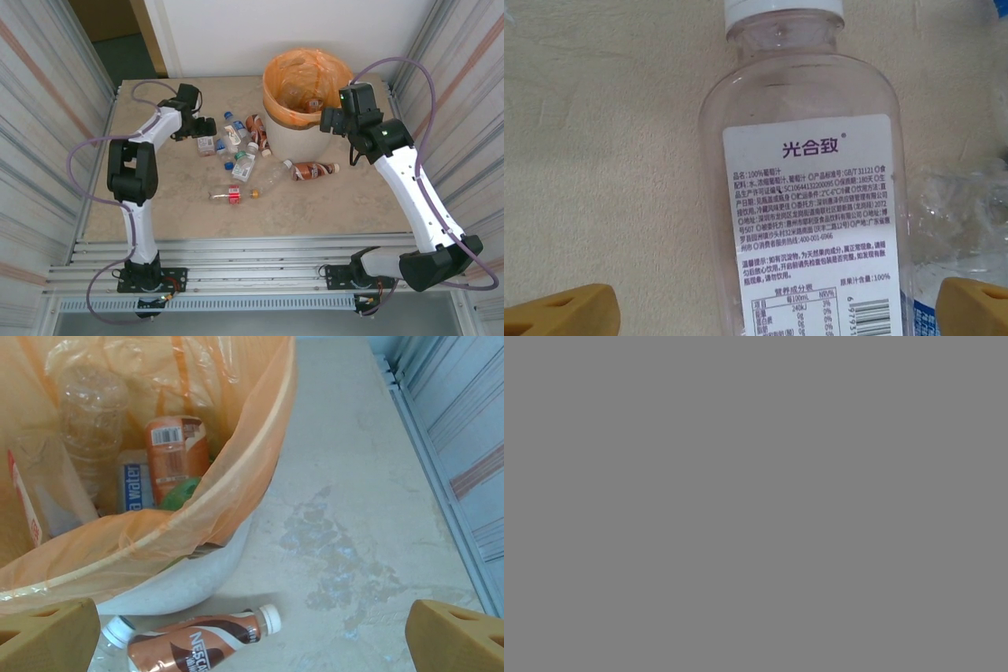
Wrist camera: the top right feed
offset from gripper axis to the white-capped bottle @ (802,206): 0.9 centimetres right, 1.3 centimetres up
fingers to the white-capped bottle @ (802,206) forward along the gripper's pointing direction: 2.4 centimetres
